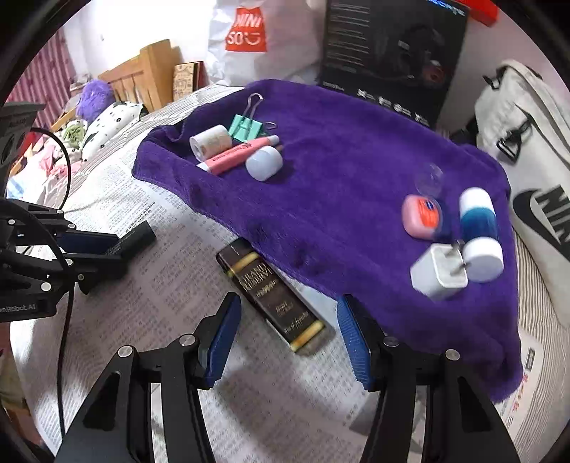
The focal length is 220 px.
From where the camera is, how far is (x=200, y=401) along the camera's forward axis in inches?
3.54

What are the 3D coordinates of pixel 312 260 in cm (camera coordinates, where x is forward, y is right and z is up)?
(11.3, 1.2, -0.9)

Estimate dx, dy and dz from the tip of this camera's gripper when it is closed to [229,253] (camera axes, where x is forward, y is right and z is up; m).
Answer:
(0.001, -0.038, 0.030)

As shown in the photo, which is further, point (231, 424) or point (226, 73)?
point (226, 73)

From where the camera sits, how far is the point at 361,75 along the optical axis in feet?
0.84

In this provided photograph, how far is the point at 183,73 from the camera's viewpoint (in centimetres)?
53.3

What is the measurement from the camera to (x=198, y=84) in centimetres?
55.7

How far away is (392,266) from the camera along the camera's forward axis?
13.4cm

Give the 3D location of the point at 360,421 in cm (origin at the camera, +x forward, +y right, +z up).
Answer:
(8.6, 3.9, -9.8)

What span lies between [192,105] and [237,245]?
31.2 cm

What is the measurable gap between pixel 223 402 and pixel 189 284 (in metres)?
0.08

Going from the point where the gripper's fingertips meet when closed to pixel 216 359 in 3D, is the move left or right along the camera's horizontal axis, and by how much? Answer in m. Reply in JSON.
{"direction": "left", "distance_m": 0.029}

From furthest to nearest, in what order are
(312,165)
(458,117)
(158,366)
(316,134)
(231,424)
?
(458,117) > (316,134) > (312,165) > (231,424) > (158,366)

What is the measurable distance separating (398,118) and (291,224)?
0.663 feet

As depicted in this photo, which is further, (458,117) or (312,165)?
(458,117)

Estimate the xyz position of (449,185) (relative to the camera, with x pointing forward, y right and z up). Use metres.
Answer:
(0.181, 0.169, 0.060)

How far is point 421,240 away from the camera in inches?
5.68

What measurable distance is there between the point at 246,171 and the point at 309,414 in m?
0.18

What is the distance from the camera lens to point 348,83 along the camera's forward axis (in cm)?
28.1

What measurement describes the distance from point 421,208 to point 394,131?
0.13 metres

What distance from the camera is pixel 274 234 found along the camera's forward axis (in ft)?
0.39

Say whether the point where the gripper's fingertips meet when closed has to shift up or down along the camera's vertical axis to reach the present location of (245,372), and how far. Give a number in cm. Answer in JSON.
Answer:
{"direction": "down", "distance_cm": 3.4}

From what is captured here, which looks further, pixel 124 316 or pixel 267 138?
pixel 267 138

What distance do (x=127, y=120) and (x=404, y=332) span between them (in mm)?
1270

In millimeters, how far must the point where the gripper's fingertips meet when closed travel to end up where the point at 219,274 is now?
49

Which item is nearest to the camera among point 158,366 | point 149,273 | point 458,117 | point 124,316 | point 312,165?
point 158,366

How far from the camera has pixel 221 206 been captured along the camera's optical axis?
13.3 centimetres
